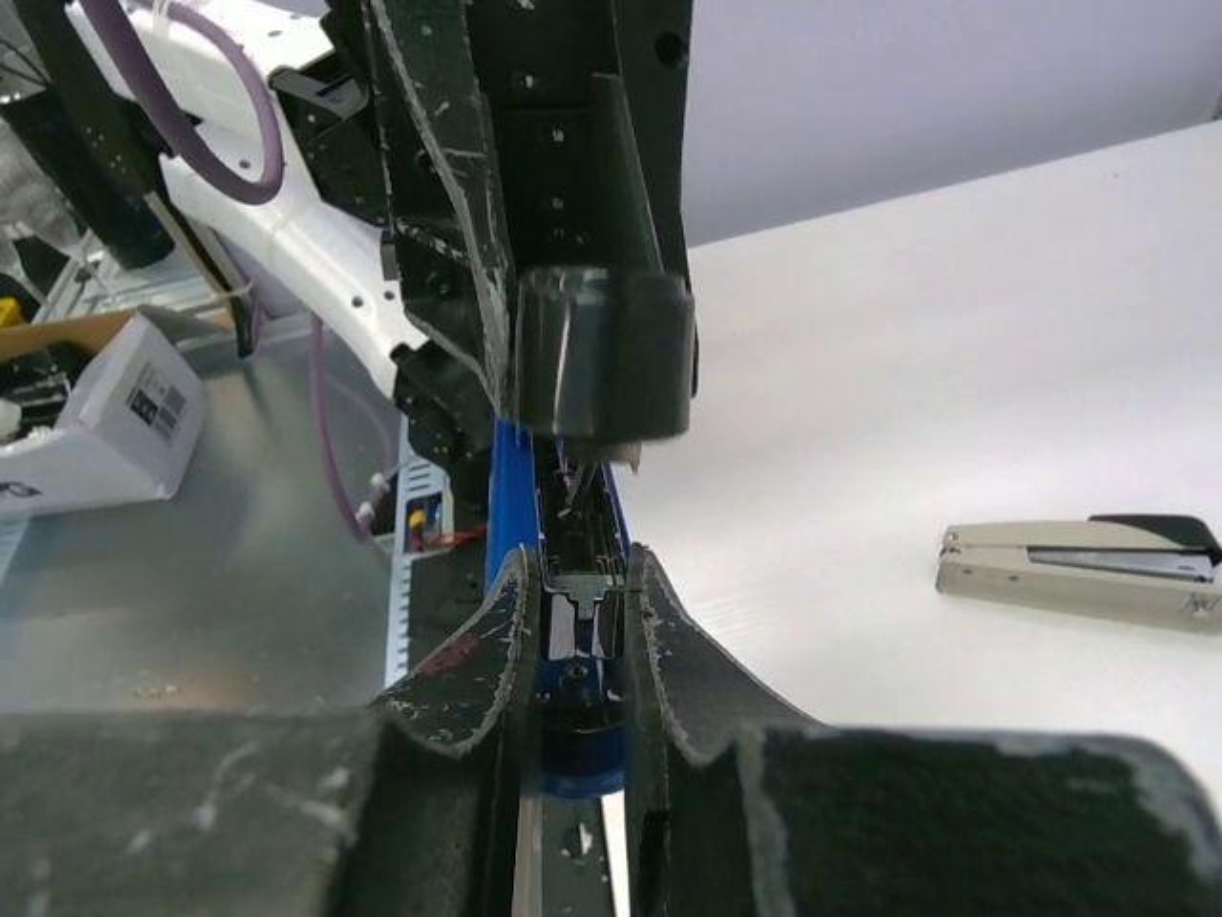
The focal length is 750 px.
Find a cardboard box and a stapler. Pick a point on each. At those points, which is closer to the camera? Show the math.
Cardboard box: pixel (121, 444), depth ≈ 57.2 cm
Stapler: pixel (1121, 568), depth ≈ 41.7 cm
Compare the depths: 41.7 < 57.2
Answer: stapler
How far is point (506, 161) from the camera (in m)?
0.19
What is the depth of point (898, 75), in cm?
69.1
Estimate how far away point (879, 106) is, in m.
0.71
